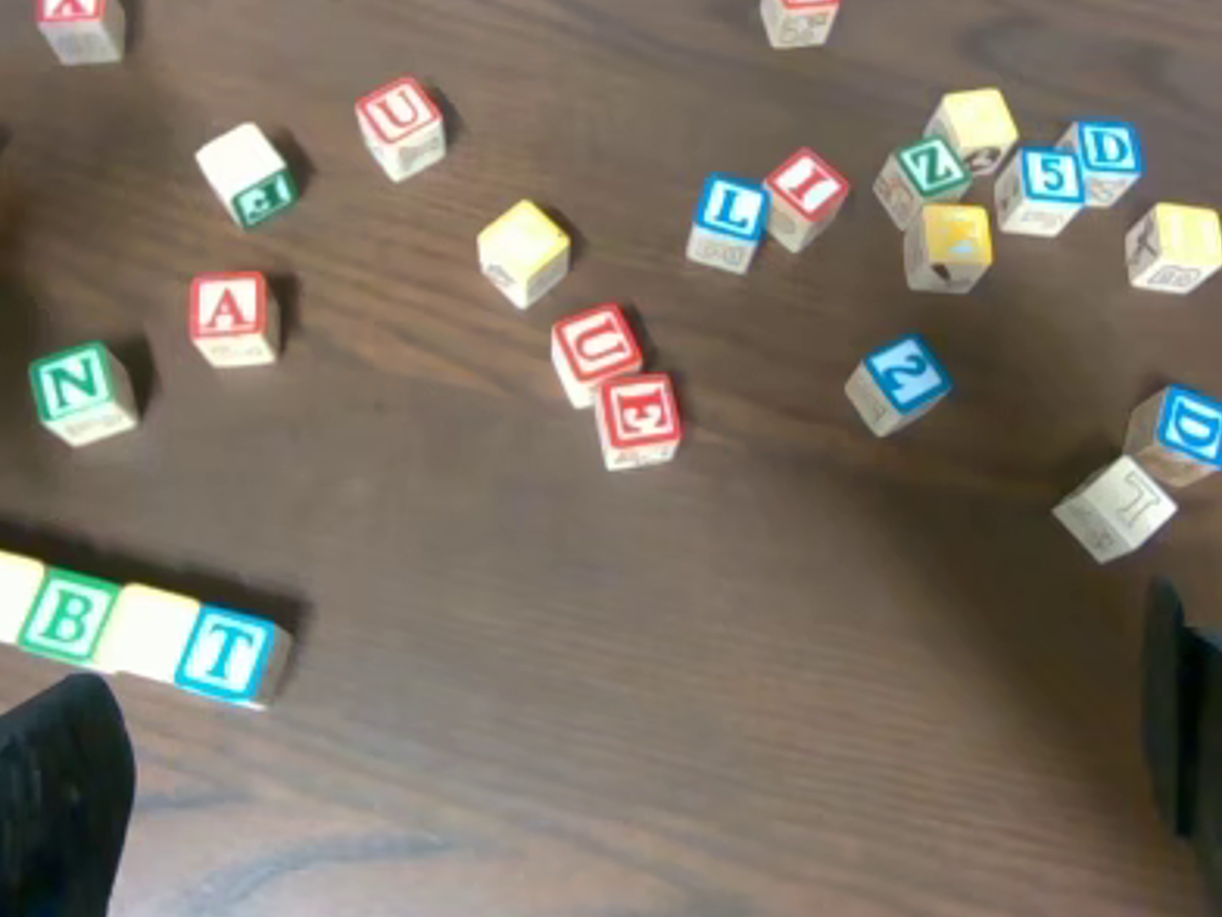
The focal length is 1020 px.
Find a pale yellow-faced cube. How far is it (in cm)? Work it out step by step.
Location: (522, 244)
Edges: (492, 283), (554, 222)
Size in the image = sqrt((554 - 492)**2 + (283 - 222)**2) = 87 px
Actual size ~ 3.9 cm
Distance = focal length * actual size / size in the image = 1020 * 3.9 / 87 = 45.7 cm
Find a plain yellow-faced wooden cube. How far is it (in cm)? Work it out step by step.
Location: (148, 628)
Edges: (134, 673), (161, 590)
Size in the image = sqrt((161 - 134)**2 + (673 - 590)**2) = 87 px
Actual size ~ 3.1 cm
Distance = focal length * actual size / size in the image = 1020 * 3.1 / 87 = 36.3 cm
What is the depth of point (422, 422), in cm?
44.5
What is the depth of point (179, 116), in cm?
49.6
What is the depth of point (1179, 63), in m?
0.56
